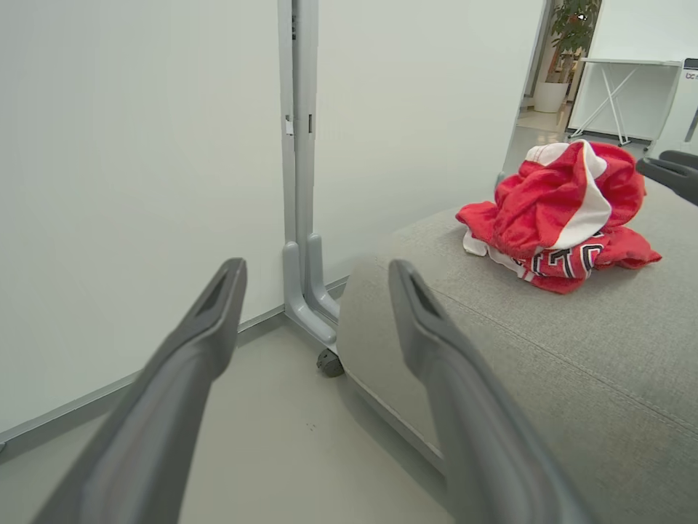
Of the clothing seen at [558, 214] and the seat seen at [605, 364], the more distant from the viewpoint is the clothing.
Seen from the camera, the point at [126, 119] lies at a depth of 0.44m.
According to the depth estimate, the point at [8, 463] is 0.50m from the camera.
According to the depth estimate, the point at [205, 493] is 0.51m from the camera.
